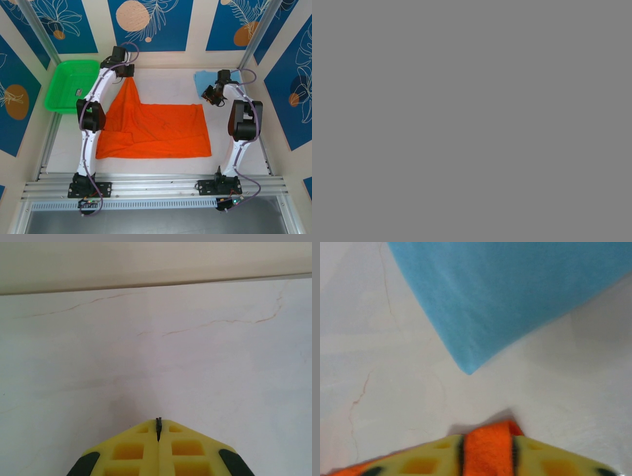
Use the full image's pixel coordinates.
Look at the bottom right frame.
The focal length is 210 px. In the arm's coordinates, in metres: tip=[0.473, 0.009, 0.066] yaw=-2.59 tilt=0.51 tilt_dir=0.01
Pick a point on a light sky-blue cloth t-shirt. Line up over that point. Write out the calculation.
Light sky-blue cloth t-shirt: pixel (529, 290)
Where the gripper would land: (520, 407)
Error right in the image ≈ 0.005 m
Error up in the image ≈ 0.071 m
Image right, in the arm's axes = (cos(yaw), sin(yaw)) = (cos(-2.59), sin(-2.59)) = (-0.852, -0.524)
Image up, in the arm's axes = (-sin(yaw), cos(yaw)) = (0.524, -0.852)
Move = error right × image right + error up × image up = 0.005 × (-0.852, -0.524) + 0.071 × (0.524, -0.852) = (0.033, -0.063) m
New position = tip + move = (0.473, 0.009) + (0.033, -0.063) = (0.506, -0.054) m
Distance to move = √(0.033² + (-0.063)²) = 0.071 m
Lined up before the move (within 0.02 m)? 0.071 ≥ 0.02, so no
